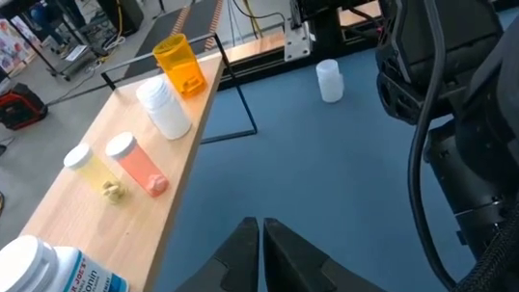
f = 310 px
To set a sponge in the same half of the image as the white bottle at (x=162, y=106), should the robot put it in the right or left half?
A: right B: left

B

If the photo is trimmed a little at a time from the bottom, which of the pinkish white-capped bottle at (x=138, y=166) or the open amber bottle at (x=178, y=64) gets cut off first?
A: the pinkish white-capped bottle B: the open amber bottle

A

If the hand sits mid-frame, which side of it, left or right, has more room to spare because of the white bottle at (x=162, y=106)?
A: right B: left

A

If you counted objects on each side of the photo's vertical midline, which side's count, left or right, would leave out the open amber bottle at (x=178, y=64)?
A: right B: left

A

